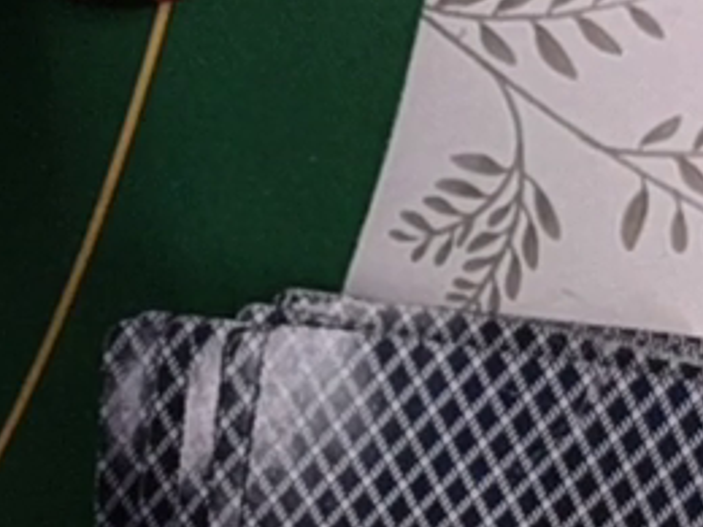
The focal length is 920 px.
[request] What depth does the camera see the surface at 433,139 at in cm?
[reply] 12.3
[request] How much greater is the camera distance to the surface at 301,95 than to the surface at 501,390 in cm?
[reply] 2.5
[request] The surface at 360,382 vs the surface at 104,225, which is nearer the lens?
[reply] surface at 360,382
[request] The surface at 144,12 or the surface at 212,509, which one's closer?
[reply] surface at 212,509
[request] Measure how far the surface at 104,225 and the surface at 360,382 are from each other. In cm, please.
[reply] 4.8
